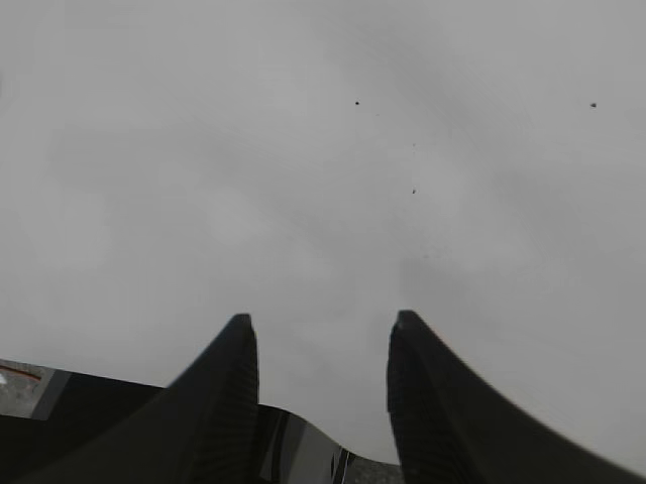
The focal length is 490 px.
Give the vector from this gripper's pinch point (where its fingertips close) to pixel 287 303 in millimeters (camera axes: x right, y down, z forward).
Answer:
(-19, 17, 141)

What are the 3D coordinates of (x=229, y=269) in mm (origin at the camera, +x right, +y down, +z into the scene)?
(-50, 24, 259)

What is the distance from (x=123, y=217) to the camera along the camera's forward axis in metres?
0.255

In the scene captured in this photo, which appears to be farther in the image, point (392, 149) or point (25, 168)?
point (25, 168)

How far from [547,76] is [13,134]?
0.253m

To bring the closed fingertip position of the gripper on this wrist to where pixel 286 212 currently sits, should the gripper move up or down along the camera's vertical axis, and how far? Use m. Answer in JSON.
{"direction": "up", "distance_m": 0.031}

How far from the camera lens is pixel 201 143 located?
0.239 m

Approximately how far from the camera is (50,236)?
264 mm

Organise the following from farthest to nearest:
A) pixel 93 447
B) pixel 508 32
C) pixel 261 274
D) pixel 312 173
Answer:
pixel 261 274 → pixel 312 173 → pixel 508 32 → pixel 93 447

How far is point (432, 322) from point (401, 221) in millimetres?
58

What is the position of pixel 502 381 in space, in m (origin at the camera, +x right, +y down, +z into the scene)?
(0.094, 0.084, 0.264)

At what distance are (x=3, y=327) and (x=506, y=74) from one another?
0.298 meters

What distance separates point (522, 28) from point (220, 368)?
190 millimetres

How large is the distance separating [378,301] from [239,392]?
0.544 feet

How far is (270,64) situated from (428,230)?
108 millimetres

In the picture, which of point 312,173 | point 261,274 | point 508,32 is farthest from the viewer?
point 261,274

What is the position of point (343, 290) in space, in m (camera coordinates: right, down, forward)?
(0.010, 0.035, 0.256)

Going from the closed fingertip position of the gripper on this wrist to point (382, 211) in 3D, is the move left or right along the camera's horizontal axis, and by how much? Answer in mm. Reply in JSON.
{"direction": "right", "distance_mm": 29}

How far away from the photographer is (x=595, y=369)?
256 millimetres

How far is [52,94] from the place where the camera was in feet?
0.783

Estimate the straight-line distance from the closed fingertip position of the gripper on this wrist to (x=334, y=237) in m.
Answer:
0.128

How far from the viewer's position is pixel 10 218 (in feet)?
0.862

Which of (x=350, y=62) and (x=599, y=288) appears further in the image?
(x=599, y=288)

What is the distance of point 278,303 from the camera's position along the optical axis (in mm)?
263

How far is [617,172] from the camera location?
0.731 ft

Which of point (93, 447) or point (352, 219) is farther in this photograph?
point (352, 219)

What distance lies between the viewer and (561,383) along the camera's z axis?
0.260 metres
